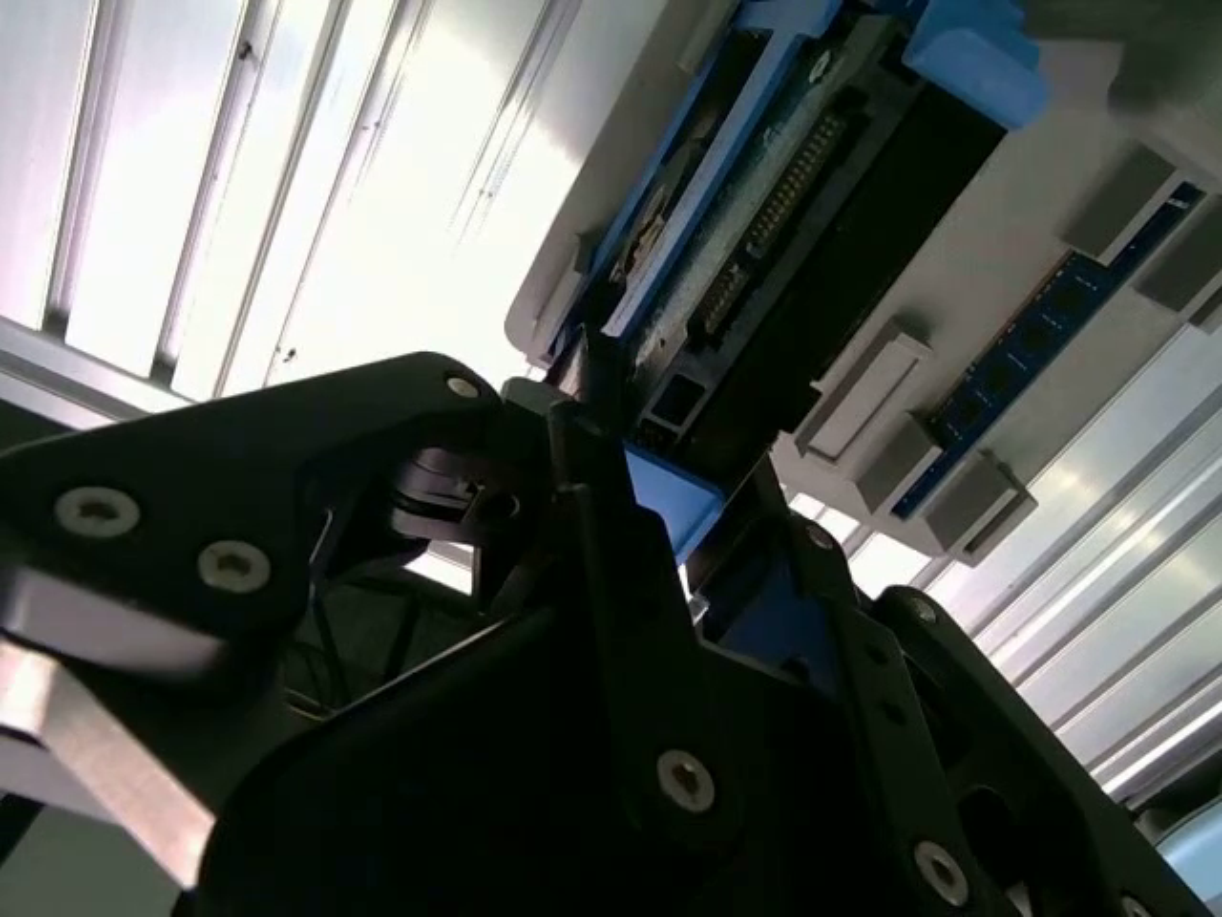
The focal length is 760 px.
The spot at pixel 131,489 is 21cm above the tabletop.
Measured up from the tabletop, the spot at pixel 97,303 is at 0cm.
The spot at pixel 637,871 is 23cm above the tabletop.
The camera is 26cm above the tabletop.
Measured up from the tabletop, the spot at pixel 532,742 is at 22cm.
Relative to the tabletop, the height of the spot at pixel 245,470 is 20cm.
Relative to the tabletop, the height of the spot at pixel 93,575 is 22cm.
